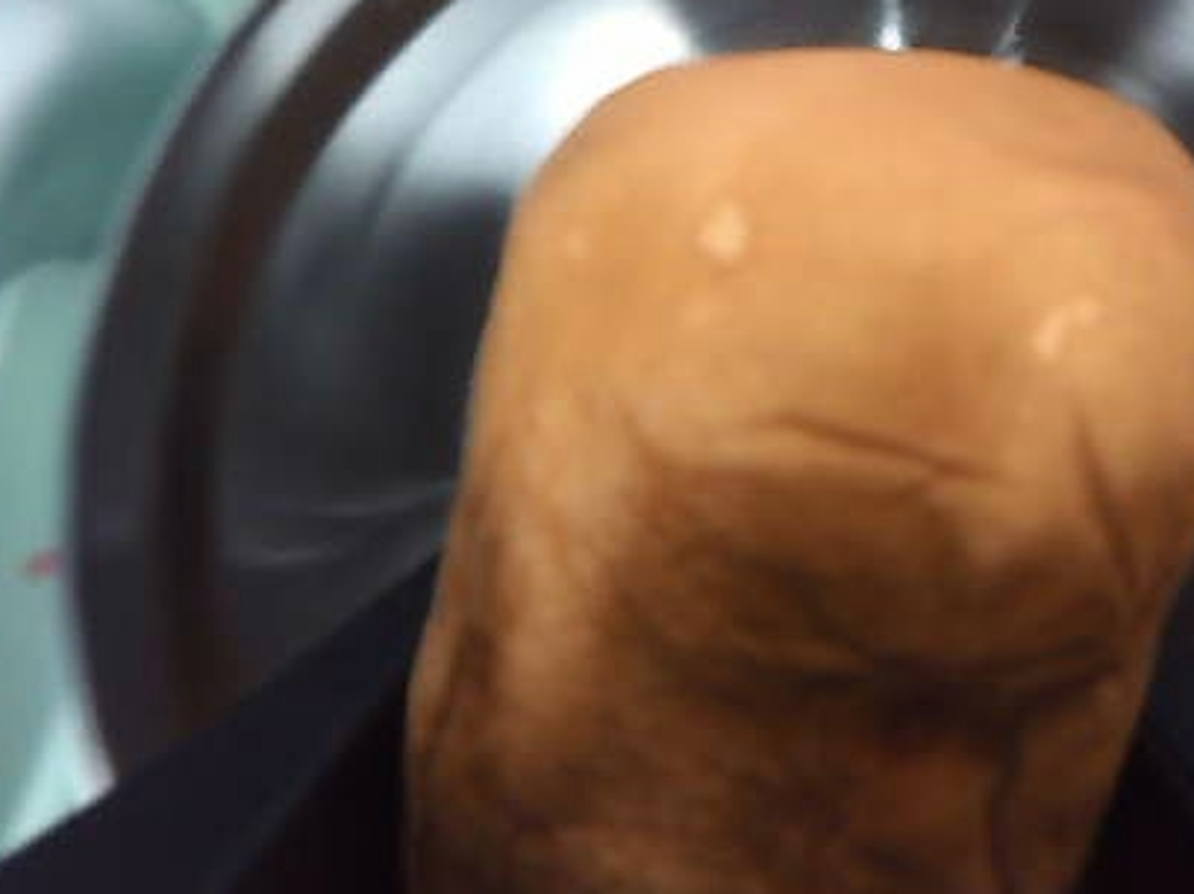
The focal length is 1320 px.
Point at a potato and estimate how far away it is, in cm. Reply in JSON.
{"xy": [839, 495], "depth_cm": 6.7}
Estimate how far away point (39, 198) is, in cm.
14.6
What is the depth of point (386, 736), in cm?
9.0
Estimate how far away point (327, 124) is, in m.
0.127
